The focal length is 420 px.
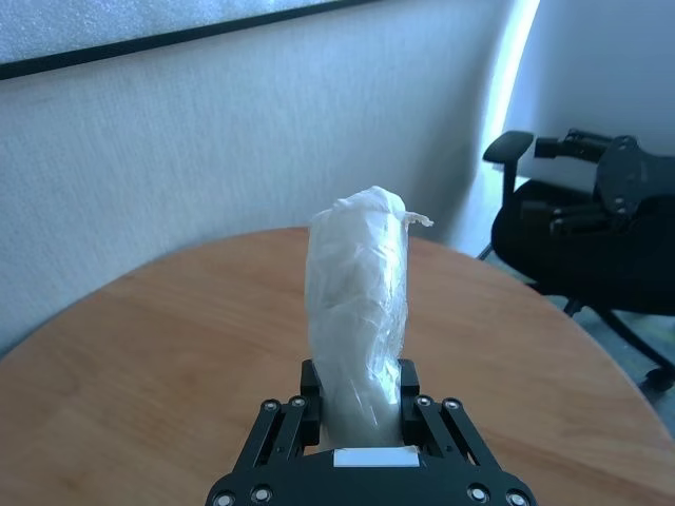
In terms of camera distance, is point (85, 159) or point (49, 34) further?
point (85, 159)

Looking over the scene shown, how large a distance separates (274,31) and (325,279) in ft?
1.654

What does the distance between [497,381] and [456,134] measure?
34.94 inches

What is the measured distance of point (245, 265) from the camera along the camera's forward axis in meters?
0.508

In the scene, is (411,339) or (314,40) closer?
(411,339)

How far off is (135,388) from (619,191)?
0.434m

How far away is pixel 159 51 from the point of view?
450 mm

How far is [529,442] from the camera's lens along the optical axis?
30.6 cm

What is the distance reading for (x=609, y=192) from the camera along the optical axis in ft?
1.022

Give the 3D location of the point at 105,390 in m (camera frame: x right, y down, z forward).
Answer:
(-0.205, 0.121, 0.372)

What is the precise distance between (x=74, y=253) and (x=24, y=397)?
156mm

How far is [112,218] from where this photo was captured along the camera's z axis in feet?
1.560

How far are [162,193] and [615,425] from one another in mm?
515

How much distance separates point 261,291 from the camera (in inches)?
18.40

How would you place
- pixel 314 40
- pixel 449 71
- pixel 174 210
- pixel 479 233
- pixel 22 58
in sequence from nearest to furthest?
pixel 22 58, pixel 174 210, pixel 314 40, pixel 449 71, pixel 479 233

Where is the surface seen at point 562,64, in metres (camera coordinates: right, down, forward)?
(0.602, -0.504, 1.072)

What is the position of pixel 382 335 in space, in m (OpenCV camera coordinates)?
(0.019, 0.030, 0.157)

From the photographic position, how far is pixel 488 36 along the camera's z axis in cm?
103.7

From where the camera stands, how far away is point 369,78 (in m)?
0.744

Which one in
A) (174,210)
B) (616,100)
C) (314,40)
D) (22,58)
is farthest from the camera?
(616,100)

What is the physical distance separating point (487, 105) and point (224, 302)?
1.058 m

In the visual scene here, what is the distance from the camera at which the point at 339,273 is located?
0.541 feet

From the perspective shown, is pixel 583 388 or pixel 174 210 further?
pixel 174 210
